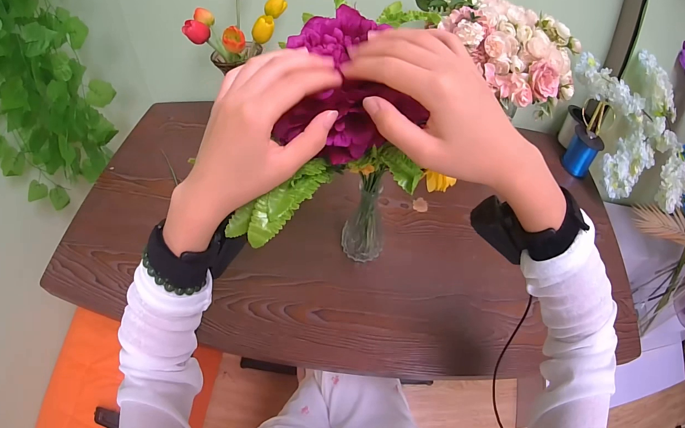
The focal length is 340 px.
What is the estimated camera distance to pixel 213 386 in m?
1.024

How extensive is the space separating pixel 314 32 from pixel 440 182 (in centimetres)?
17.6

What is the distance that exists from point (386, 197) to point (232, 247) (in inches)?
14.49

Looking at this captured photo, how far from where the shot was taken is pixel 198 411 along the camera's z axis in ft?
3.142

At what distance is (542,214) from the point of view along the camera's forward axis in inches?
8.31

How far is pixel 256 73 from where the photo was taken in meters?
0.212

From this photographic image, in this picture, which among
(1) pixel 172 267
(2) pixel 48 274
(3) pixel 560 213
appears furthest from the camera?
(2) pixel 48 274

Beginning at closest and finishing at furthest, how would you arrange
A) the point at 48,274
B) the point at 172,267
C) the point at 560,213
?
1. the point at 560,213
2. the point at 172,267
3. the point at 48,274

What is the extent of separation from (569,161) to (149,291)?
0.878 metres

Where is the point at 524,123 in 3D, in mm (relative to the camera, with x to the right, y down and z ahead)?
(480, -226, 765)

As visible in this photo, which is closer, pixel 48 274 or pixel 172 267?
pixel 172 267

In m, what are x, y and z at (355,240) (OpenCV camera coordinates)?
(0.020, 0.040, 0.509)

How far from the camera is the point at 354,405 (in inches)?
21.37

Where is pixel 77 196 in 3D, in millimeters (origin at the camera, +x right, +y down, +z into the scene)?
(-684, -40, 684)

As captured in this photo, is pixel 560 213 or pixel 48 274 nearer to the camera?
pixel 560 213

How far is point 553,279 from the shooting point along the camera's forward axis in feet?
0.764

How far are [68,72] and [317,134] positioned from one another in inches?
26.88

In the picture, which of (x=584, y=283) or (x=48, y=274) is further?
(x=48, y=274)

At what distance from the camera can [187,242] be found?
0.236 meters

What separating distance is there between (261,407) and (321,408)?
2.050 feet

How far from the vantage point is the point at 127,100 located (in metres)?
0.777

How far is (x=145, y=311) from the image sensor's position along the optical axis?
0.249 metres

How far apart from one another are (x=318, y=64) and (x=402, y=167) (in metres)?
0.097
